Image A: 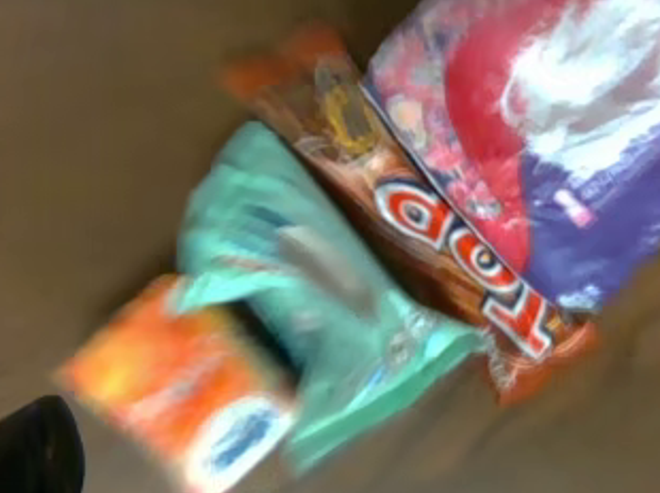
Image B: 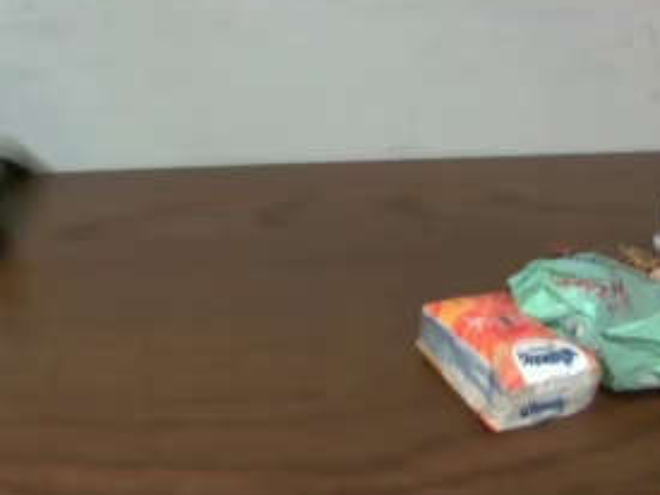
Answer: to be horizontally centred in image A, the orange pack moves right.
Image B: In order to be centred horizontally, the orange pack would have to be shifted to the left.
